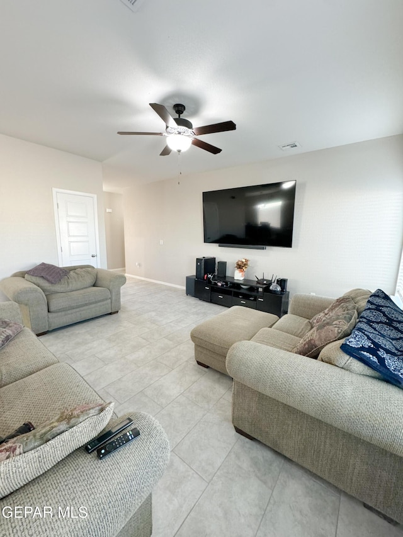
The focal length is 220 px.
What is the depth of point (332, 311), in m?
1.832
